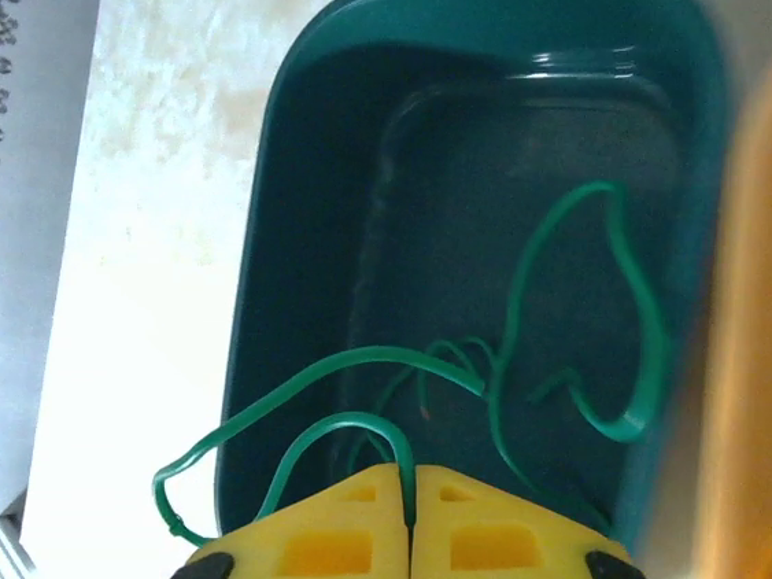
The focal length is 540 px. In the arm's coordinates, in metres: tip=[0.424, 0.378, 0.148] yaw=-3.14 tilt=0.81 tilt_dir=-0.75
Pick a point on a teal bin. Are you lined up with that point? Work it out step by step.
Teal bin: pixel (257, 231)
Where the gripper would land if lowered vertically: (615, 407)
Offset right in the picture ≈ -0.120 m
Offset up in the picture ≈ 0.068 m
Picture right, in the arm's axes = (cos(yaw), sin(yaw)) = (cos(-3.14), sin(-3.14)) = (-1.000, -0.002)
Picture up, in the arm's axes = (-sin(yaw), cos(yaw)) = (0.002, -1.000)
Move = offset right × picture right + offset up × picture up = -0.120 × (-1.000, -0.002) + 0.068 × (0.002, -1.000) = (0.120, -0.068) m
New position = tip + move = (0.424, 0.378) + (0.120, -0.068) = (0.544, 0.310) m
Length of the move = √(0.120² + (-0.068)²) = 0.138 m
Lined up (within 0.02 m)? 0.138 ≥ 0.02, so no
